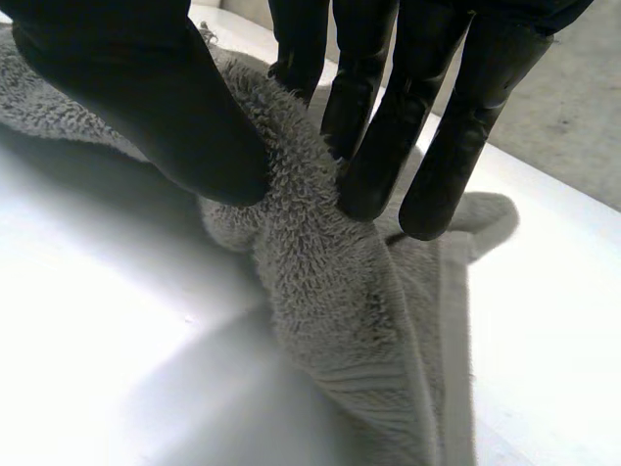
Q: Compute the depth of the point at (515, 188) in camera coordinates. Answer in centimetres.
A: about 48 centimetres
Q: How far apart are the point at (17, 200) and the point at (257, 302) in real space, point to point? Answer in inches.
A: about 5 inches
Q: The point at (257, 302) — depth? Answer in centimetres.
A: about 20 centimetres
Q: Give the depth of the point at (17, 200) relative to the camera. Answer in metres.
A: about 0.20 metres
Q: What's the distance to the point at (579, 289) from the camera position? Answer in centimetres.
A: about 33 centimetres
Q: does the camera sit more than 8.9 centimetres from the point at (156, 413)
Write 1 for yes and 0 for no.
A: 1
